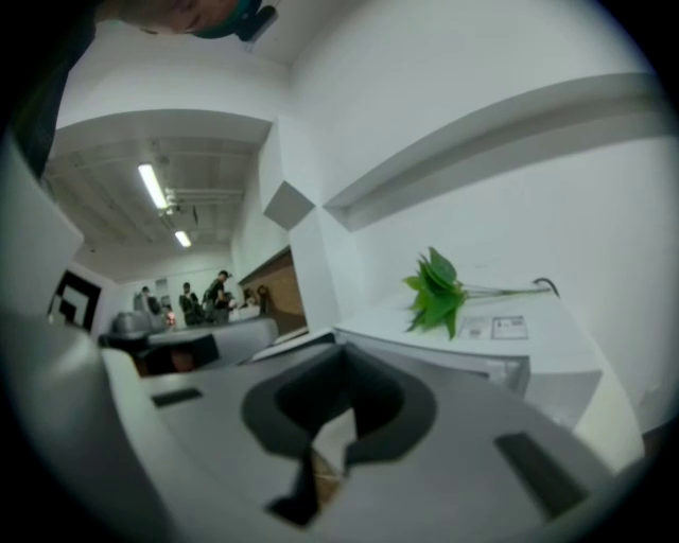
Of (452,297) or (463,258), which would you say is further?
(463,258)

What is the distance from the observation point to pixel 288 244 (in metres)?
1.223

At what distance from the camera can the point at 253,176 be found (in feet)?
6.211

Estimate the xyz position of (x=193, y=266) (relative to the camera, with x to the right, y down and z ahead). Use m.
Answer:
(-4.525, -0.033, 3.862)

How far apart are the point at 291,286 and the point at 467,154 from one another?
5.791 feet

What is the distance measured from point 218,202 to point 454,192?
3.132 meters

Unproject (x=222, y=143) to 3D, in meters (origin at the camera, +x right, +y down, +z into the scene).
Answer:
(-1.520, -1.584, 1.442)

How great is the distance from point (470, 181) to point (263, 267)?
7.640 ft

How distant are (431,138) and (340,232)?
576mm

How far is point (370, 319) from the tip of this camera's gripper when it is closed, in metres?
0.253

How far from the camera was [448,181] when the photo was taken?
1.541ft

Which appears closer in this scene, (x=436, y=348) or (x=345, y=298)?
(x=436, y=348)

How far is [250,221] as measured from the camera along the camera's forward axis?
83.05 inches

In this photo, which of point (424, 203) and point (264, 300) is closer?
point (424, 203)

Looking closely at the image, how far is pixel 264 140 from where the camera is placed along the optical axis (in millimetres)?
861

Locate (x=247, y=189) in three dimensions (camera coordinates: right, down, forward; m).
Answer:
(-1.485, -1.244, 2.170)

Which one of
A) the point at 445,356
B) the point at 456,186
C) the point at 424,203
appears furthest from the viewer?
the point at 424,203

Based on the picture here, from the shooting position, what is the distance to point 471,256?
457 mm

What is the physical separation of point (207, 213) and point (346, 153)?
377.6 cm

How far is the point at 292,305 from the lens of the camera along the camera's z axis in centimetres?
179.9

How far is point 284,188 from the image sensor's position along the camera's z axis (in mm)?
716

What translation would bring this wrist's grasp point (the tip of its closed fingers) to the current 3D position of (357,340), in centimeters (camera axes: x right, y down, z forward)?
(3.7, 9.1, 19.1)

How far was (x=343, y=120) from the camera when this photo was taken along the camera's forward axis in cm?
55.3

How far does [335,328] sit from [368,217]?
0.585m

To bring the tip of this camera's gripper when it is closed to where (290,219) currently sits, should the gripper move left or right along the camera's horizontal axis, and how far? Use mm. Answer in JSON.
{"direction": "left", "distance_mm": 305}

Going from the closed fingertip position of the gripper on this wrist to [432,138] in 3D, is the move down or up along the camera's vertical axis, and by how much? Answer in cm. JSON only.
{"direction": "up", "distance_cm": 44.8}

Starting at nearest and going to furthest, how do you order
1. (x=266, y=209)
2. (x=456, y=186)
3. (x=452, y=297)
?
1. (x=452, y=297)
2. (x=456, y=186)
3. (x=266, y=209)
